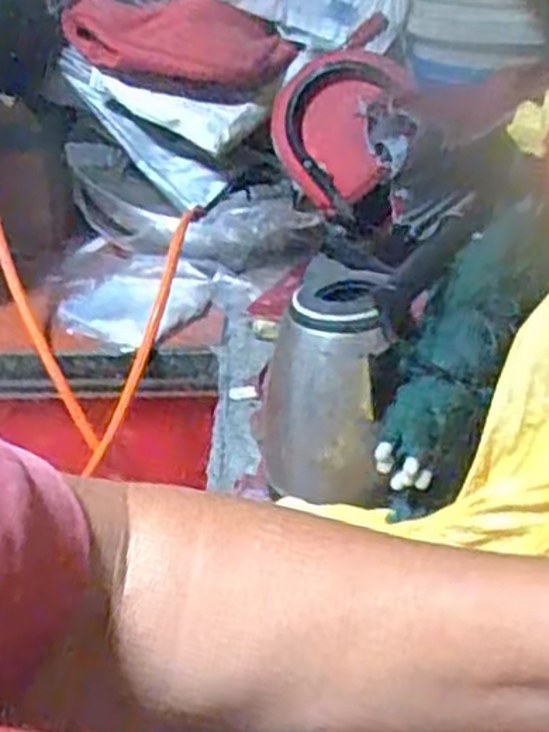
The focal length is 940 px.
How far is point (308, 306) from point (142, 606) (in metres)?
0.445

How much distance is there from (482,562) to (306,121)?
2.772 ft

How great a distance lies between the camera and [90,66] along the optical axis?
121.5cm

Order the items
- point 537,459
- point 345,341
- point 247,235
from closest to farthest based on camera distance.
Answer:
point 537,459
point 345,341
point 247,235

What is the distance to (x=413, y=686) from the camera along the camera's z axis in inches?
12.59

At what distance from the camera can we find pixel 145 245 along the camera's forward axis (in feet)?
4.157

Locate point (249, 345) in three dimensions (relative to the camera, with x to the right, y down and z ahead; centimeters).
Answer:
(-2.9, -2.4, 109.0)

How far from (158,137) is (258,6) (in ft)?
0.766

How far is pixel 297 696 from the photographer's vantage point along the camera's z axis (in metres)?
0.325

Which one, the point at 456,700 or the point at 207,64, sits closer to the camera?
the point at 456,700

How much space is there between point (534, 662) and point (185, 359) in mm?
823

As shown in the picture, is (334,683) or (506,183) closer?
(334,683)

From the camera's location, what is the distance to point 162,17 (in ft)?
3.932

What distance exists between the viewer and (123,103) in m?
1.214

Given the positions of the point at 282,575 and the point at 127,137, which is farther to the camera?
the point at 127,137

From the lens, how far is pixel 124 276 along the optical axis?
1233 millimetres

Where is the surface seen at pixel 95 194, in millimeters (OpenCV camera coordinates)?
(-254, -241, 1297)

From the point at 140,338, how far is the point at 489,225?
1.537 feet

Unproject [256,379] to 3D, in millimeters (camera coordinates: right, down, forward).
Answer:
(-19, 13, 1001)

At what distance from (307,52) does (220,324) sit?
397 millimetres

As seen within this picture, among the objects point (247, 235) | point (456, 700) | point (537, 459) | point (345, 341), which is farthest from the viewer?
point (247, 235)

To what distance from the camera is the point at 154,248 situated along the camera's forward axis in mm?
1262

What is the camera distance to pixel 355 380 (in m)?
0.736
